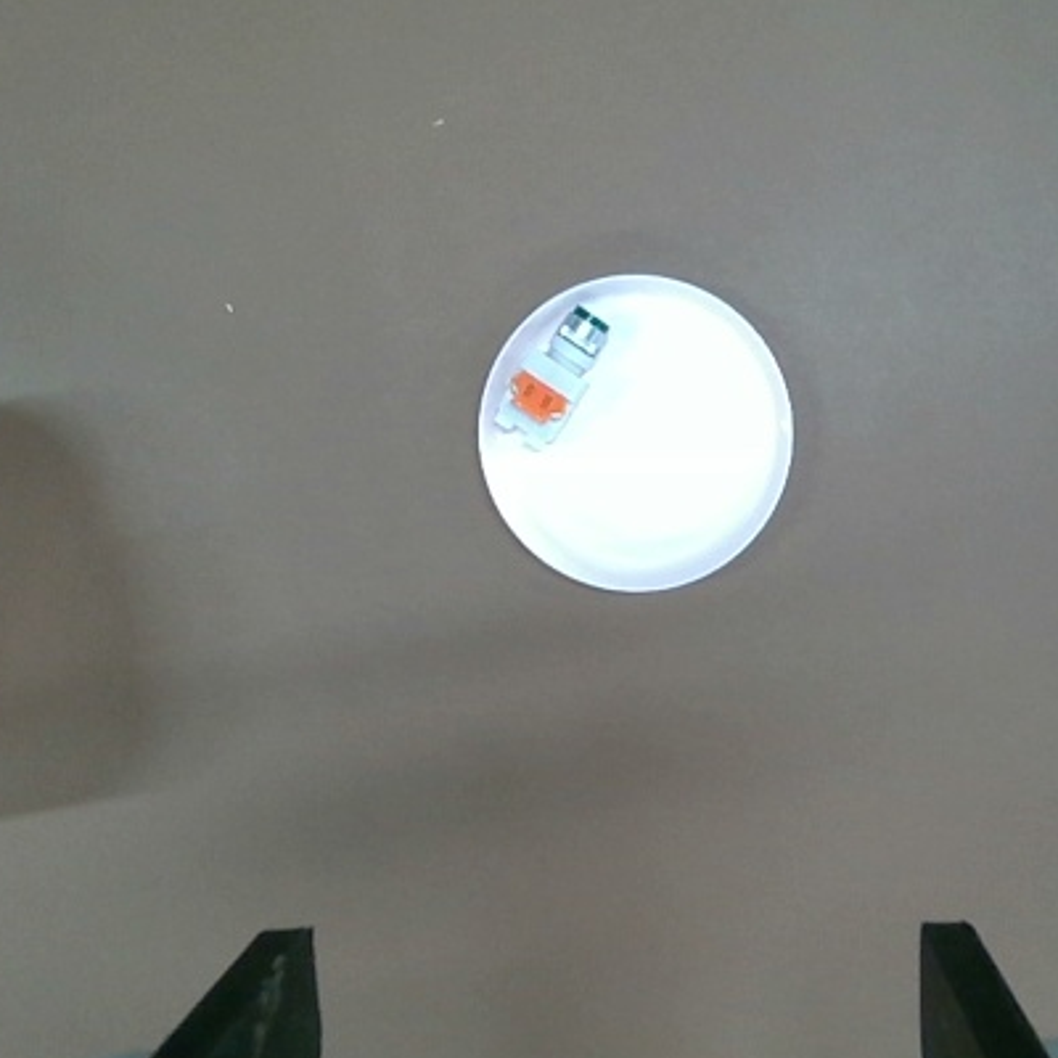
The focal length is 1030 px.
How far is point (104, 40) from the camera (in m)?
0.59
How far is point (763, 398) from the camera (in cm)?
60.5
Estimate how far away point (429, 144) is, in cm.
59.8
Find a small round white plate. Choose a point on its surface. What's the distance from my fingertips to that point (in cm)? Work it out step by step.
Where the fingertips would meet: pixel (618, 945), depth ≈ 16.4 cm
Small round white plate: pixel (659, 482), depth ≈ 61.8 cm
Ahead = object depth − fingertip depth = 61.8 − 16.4 = 45.4 cm
Right of the fingertips ≈ -0.5 cm
Down from the fingertips ≈ -11.4 cm
Distance = √(ahead² + right² + down²) = √(45.4² + (-0.5)² + (-11.4)²) = 46.8 cm
